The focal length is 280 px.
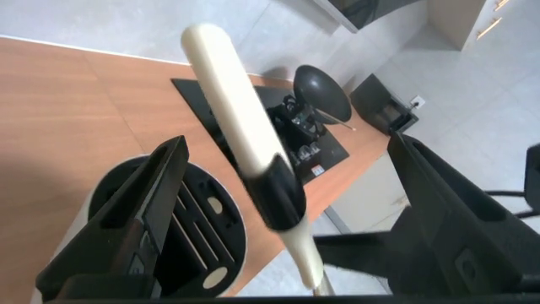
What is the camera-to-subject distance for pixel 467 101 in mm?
1513

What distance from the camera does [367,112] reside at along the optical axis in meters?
1.514

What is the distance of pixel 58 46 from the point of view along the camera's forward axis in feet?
1.708

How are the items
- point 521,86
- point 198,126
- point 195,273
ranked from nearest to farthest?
point 195,273
point 198,126
point 521,86

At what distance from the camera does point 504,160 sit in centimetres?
145.2

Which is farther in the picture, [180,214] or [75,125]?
[75,125]

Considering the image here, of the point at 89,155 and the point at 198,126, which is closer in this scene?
the point at 89,155

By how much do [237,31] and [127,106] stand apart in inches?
14.20

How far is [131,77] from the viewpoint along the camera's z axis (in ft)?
1.974

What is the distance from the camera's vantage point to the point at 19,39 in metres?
0.475

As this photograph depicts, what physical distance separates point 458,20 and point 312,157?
97.8 centimetres

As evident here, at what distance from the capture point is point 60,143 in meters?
0.409

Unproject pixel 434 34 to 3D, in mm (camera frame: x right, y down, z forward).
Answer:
(931, -689, 1544)

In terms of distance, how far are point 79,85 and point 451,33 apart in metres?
1.610

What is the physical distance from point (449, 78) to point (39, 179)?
6.003 feet

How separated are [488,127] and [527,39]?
44.3 cm

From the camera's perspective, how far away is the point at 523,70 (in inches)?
53.20

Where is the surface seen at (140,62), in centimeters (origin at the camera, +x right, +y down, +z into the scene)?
(-31.2, -22.1, 64.9)

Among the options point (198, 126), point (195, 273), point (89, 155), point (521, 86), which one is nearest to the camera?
point (195, 273)

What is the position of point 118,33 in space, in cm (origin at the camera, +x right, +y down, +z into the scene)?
(-32.7, -26.1, 58.1)

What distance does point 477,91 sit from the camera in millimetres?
1471

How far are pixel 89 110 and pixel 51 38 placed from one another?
0.581ft
